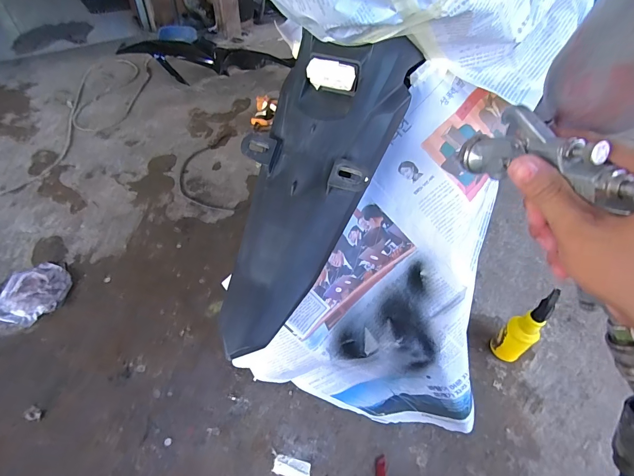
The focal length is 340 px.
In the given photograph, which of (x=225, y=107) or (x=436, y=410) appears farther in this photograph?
(x=225, y=107)

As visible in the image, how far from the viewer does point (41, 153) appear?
5.017 feet

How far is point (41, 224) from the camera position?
3.955 feet

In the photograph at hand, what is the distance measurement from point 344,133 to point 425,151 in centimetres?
15.8

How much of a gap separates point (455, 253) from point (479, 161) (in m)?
0.236

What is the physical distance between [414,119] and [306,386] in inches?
20.18

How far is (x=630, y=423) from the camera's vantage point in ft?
0.865

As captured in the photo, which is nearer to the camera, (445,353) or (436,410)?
(445,353)

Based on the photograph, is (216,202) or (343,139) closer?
(343,139)

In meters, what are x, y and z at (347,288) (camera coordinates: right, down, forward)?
(0.048, 0.080, 0.532)

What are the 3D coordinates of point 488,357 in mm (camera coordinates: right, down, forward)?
(472, 329, 927)

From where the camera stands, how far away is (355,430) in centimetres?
77.0

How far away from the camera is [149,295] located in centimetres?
101.3

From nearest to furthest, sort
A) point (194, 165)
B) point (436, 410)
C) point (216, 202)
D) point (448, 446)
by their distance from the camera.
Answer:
point (436, 410) → point (448, 446) → point (216, 202) → point (194, 165)

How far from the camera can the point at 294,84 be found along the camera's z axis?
409mm

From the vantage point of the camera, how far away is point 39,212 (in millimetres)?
1242

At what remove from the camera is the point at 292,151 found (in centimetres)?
39.9

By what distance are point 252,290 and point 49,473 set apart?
2.364 feet

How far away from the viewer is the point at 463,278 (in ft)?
1.641

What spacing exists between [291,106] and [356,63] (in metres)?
0.090

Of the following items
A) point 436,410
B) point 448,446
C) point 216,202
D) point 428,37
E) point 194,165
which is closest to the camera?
point 428,37

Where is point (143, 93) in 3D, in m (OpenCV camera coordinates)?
(-1.045, -0.875, 2.034)

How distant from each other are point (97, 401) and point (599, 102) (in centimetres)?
103.3
